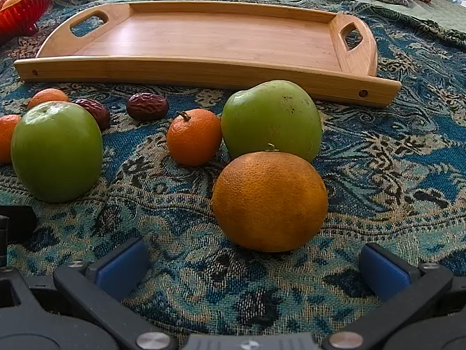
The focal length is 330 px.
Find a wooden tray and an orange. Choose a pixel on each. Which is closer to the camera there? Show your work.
Wooden tray: at (202, 44), depth ≈ 33.5 cm
Orange: at (194, 130), depth ≈ 18.0 cm
Compare the depths: 18.0 < 33.5
Closer: orange
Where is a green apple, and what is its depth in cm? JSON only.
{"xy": [56, 140], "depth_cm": 14.2}
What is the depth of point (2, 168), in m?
0.18
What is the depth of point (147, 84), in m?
0.27
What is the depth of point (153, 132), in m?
0.21
